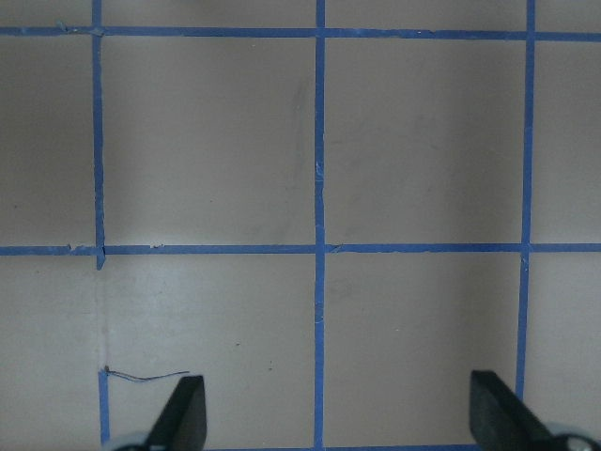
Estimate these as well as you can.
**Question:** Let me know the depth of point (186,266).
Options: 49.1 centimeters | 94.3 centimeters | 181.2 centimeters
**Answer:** 49.1 centimeters

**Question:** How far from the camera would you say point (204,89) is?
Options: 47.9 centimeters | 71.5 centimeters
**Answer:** 47.9 centimeters

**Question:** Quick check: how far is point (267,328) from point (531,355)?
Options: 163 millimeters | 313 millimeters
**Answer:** 313 millimeters

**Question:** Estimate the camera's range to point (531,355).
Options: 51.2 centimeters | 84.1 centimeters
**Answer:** 51.2 centimeters

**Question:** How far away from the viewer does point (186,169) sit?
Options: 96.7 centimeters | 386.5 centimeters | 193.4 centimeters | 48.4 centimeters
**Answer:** 48.4 centimeters

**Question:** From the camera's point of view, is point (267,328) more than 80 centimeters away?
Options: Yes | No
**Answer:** No

